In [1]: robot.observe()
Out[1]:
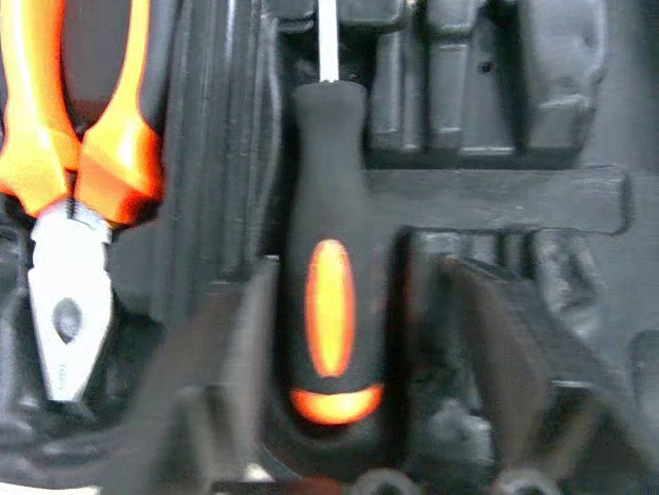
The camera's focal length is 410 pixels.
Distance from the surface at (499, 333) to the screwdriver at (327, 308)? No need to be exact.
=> 36 mm
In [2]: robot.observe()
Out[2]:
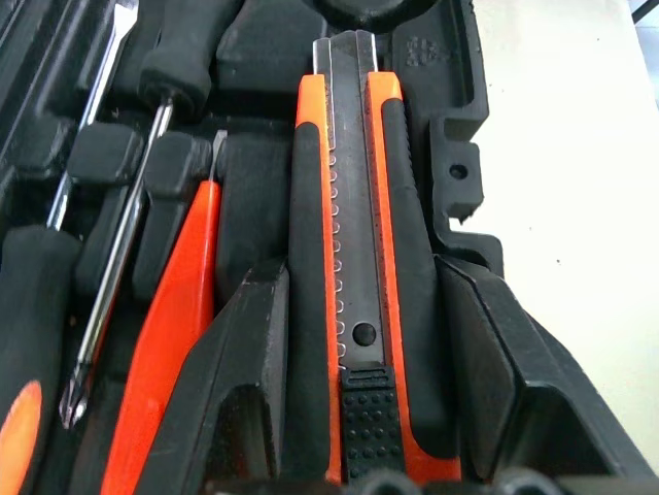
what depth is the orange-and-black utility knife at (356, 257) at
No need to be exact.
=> 92 mm
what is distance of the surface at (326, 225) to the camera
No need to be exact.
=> 90 mm
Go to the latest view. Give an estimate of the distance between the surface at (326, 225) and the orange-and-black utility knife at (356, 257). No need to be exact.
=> 10 mm
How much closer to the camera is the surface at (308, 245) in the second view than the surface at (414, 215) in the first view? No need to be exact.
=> 21 mm
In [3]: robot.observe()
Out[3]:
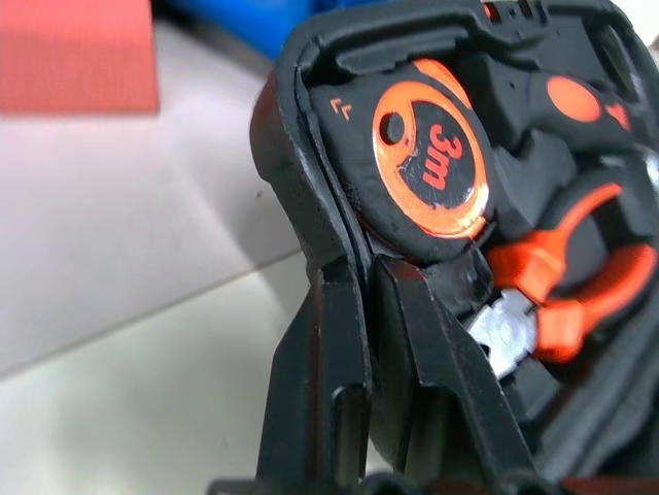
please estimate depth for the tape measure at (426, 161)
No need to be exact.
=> 108 mm
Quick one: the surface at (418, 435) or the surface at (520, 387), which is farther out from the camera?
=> the surface at (520, 387)
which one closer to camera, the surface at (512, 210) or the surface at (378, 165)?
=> the surface at (378, 165)
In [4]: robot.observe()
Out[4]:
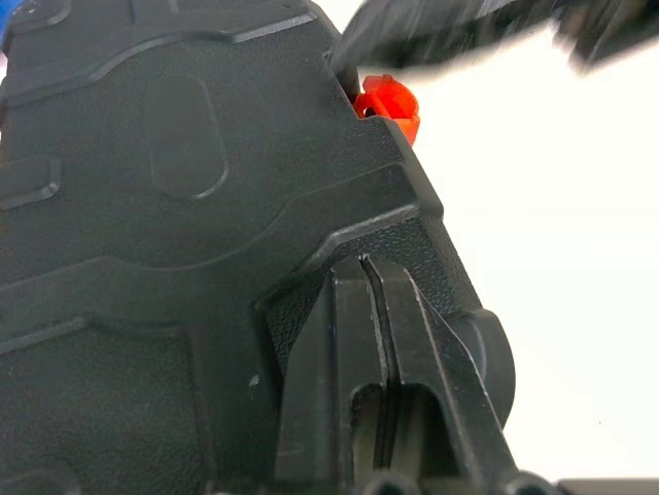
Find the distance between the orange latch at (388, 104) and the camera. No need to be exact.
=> 149 mm
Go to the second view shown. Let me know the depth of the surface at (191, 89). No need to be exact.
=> 120 mm
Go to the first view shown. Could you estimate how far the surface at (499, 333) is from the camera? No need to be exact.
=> 77 mm
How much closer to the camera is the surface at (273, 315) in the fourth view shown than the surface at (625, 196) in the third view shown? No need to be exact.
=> 52 mm
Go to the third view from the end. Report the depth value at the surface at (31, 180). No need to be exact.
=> 110 mm
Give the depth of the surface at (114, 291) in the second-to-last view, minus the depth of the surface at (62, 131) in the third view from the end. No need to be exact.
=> 29 mm
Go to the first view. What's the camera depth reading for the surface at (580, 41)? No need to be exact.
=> 99 mm
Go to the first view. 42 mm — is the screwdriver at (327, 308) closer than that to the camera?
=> no
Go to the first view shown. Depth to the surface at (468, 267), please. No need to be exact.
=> 99 mm
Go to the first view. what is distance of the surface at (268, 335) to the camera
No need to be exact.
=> 97 mm
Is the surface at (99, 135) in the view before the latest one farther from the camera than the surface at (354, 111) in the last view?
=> yes
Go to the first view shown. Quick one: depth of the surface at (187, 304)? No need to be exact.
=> 93 mm
